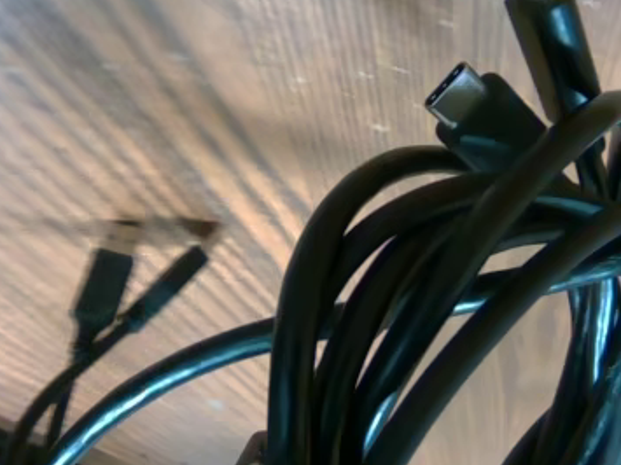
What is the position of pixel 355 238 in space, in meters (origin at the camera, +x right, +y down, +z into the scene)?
(0.007, 0.001, 0.086)

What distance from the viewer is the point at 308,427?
75 millimetres

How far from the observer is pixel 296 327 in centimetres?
7.8

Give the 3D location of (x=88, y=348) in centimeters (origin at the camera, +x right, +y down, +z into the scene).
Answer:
(-10.0, 5.3, 25.4)

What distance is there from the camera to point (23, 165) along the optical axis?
0.573 ft

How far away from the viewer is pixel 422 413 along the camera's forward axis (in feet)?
0.242

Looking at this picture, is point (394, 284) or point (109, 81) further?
point (109, 81)

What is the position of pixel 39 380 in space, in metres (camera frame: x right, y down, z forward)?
(-0.132, 0.072, 0.274)

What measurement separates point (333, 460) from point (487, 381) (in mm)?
325

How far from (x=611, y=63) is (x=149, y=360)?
0.232 m

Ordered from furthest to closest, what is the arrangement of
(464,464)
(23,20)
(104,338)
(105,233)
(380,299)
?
(464,464)
(104,338)
(105,233)
(23,20)
(380,299)

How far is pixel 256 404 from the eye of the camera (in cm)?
33.9

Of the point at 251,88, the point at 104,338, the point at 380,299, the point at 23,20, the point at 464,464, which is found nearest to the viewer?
the point at 380,299

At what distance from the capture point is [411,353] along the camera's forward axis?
79 millimetres

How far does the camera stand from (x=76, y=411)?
0.304 metres

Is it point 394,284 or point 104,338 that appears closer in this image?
point 394,284

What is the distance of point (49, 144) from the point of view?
0.557ft

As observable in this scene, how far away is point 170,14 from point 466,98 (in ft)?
0.266

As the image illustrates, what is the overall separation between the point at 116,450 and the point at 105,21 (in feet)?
0.965

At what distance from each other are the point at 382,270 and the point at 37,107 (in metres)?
0.121

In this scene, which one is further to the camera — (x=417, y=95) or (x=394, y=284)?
(x=417, y=95)

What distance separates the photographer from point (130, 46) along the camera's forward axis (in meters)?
0.151

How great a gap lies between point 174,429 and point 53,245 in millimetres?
184
